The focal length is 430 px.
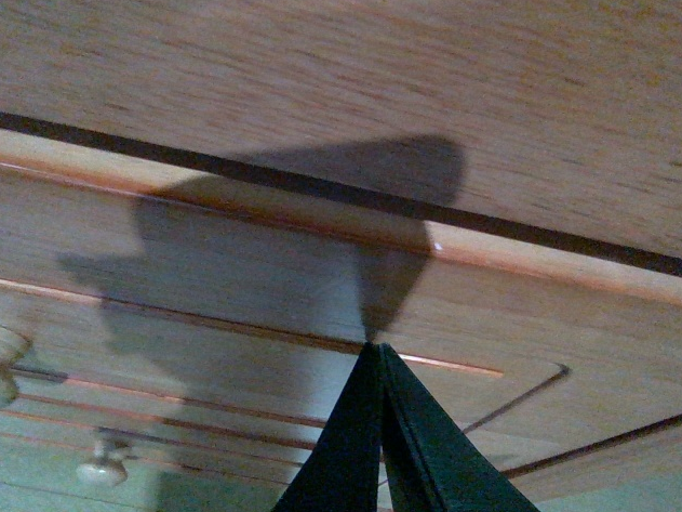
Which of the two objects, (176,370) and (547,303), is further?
(176,370)

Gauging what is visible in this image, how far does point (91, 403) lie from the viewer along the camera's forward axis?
0.533ft

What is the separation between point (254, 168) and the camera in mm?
64

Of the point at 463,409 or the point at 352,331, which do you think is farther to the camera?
the point at 463,409

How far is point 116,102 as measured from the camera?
2.29 inches

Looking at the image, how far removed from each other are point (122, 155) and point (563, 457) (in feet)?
0.544

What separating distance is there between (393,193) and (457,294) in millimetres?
24

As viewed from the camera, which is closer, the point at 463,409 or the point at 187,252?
the point at 187,252

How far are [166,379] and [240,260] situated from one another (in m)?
0.078

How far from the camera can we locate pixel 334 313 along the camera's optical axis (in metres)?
0.087

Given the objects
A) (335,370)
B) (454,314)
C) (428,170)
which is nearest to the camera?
(428,170)

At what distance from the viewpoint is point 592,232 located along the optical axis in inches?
2.63

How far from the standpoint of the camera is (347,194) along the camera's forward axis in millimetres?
66

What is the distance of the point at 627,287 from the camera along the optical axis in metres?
0.070

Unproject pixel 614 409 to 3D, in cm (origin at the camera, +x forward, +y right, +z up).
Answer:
(11.1, 7.1, -4.0)

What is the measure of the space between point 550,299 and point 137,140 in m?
0.071

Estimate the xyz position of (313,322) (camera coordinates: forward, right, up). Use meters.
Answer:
(0.091, -0.006, -0.014)

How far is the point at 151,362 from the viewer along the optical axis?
12.0cm

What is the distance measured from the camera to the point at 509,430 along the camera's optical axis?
0.442ft

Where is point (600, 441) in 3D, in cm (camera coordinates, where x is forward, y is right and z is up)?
(13.3, 8.1, -5.8)

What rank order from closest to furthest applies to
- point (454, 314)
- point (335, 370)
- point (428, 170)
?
point (428, 170)
point (454, 314)
point (335, 370)

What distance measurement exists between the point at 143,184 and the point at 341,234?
30 millimetres
